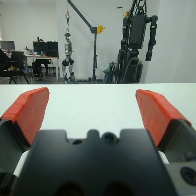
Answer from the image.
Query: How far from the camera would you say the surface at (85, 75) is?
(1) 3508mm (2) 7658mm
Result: 1
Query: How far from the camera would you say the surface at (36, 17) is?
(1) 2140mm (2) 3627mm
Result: 2
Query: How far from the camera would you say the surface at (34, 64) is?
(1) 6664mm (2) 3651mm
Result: 2
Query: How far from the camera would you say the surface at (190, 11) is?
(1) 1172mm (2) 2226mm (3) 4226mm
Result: 2
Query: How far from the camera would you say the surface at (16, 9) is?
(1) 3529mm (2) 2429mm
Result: 1
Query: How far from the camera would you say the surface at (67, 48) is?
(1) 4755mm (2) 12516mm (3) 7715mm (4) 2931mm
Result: 4
